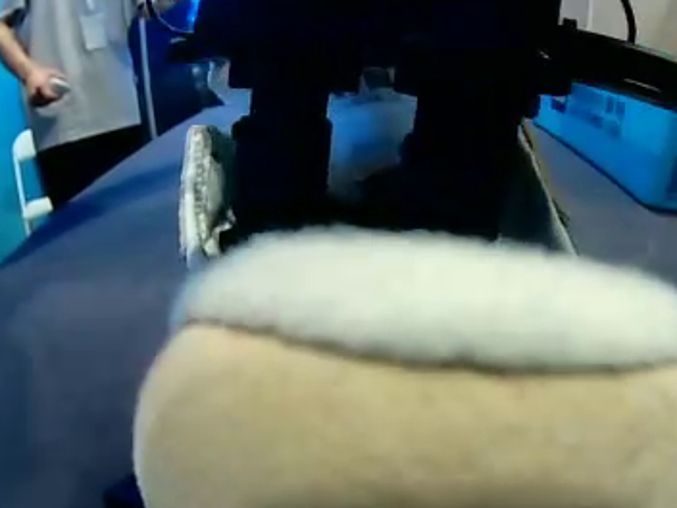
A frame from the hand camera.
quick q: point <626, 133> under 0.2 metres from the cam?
no
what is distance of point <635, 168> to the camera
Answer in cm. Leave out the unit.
32.9
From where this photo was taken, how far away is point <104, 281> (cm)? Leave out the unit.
25.1
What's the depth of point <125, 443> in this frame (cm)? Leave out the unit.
13.9
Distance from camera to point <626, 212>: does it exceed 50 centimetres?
no
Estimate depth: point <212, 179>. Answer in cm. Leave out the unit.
11.6
